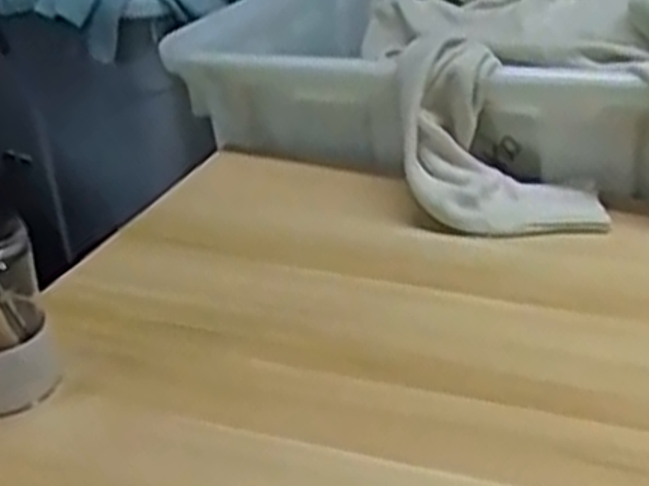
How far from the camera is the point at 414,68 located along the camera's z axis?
3.357 feet

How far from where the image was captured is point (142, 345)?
0.780 m

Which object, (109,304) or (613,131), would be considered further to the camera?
(613,131)

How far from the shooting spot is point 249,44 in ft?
4.405

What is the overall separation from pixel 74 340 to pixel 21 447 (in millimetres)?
92

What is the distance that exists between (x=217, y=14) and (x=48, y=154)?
0.474 meters

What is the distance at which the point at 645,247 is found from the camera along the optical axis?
3.071 feet

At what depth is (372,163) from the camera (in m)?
1.128

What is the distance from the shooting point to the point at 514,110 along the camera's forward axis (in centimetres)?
102.2

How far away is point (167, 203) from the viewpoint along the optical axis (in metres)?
1.043

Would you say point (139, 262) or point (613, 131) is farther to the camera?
point (613, 131)

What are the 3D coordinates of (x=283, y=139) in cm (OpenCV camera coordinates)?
(-4.2, -10.7, 114.8)

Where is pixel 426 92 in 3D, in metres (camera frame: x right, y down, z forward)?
(0.094, -0.138, 1.009)

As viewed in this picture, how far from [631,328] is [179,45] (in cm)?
63.0

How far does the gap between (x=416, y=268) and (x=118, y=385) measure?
30.1 cm

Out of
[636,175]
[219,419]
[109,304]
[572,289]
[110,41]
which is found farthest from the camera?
[110,41]

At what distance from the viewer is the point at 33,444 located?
0.697 metres

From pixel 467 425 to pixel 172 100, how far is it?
0.935 m

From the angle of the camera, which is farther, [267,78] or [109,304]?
[267,78]

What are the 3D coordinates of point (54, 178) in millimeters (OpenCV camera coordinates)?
(-411, -98, 1710)

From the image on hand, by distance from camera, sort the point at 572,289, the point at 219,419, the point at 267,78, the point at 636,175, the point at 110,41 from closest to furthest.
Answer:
the point at 219,419 → the point at 572,289 → the point at 636,175 → the point at 267,78 → the point at 110,41

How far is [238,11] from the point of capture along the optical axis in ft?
4.398

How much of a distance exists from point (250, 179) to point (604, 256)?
0.354m
